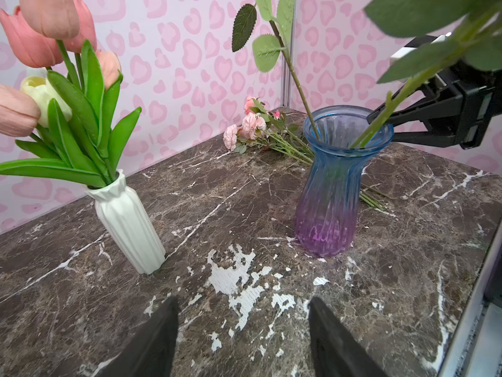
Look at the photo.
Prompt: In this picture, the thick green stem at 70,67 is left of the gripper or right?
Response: left

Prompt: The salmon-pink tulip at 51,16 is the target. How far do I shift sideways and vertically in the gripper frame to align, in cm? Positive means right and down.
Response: -13.7, -12.3

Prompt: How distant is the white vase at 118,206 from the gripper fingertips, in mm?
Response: 263

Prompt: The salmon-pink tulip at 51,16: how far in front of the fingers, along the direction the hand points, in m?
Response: 0.124

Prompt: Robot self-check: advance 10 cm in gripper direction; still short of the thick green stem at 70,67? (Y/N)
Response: Y

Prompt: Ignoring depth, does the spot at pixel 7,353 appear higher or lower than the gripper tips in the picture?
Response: lower

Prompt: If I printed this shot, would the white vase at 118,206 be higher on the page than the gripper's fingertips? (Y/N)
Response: Y

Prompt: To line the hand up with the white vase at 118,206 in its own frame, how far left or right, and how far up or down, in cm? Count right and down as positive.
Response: -17.1, 6.5

